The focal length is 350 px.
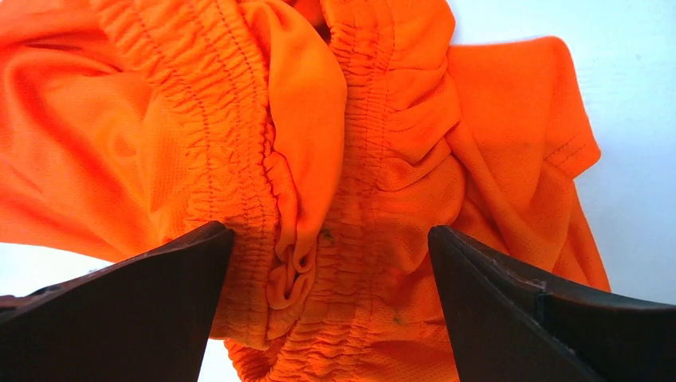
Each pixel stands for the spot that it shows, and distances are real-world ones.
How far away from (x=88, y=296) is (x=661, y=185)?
10.69 inches

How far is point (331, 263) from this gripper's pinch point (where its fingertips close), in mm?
19

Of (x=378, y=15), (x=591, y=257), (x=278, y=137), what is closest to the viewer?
(x=278, y=137)

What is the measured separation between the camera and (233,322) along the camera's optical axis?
0.464 feet

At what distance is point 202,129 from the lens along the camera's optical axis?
144 mm

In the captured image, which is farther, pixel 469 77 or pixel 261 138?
pixel 469 77

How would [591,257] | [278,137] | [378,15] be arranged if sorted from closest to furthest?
1. [278,137]
2. [378,15]
3. [591,257]

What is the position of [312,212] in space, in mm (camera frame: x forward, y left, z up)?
(144, 10, -10)

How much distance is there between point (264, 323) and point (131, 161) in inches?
4.14

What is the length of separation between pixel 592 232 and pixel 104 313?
0.243 meters

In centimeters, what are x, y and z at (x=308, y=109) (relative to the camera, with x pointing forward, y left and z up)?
(14.3, 1.1, 3.3)

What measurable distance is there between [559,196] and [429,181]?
2.86 inches

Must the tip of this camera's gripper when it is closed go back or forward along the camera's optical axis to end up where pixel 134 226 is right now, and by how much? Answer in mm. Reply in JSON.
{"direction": "forward", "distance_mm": 31}

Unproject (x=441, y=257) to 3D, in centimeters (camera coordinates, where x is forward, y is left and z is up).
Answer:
(13.5, -4.2, -2.7)

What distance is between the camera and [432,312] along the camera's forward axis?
16.7 centimetres

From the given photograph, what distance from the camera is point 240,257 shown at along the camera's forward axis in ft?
0.465

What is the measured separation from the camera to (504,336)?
0.086 meters

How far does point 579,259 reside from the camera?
192 mm

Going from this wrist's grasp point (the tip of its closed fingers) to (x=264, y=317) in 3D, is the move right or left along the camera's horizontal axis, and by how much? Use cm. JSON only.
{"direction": "left", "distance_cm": 2.7}

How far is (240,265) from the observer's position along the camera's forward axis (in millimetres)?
142

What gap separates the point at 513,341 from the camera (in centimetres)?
8.2

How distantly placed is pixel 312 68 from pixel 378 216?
0.075 meters

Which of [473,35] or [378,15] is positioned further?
[473,35]

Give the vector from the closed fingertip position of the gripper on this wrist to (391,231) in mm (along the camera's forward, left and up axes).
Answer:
(17, -29, -2)

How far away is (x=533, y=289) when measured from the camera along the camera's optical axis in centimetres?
7.7

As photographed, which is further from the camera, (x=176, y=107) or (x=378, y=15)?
(x=378, y=15)

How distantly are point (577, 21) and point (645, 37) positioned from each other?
37 mm
